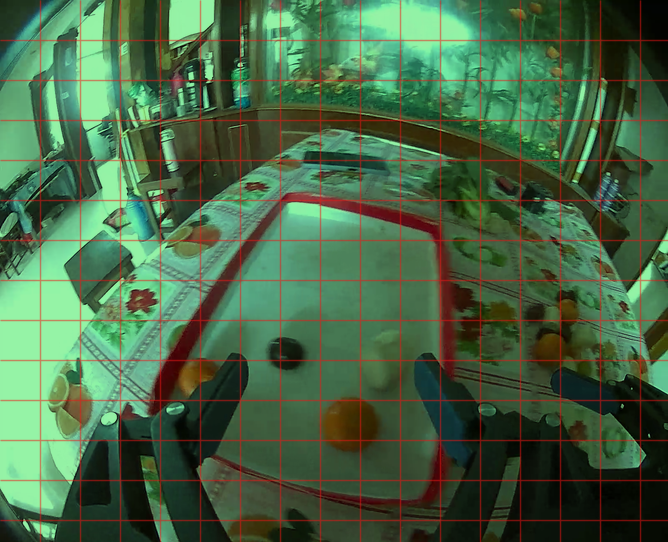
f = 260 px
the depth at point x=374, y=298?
~0.242 metres.

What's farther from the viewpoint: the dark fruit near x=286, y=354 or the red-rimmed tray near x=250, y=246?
The red-rimmed tray.

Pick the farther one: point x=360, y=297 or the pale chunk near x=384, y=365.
Point x=360, y=297.

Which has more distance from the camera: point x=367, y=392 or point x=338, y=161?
Point x=338, y=161.

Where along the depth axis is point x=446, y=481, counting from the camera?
~0.133 metres.

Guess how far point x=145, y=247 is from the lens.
~1.377 metres.

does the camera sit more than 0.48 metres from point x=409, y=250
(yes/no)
No.

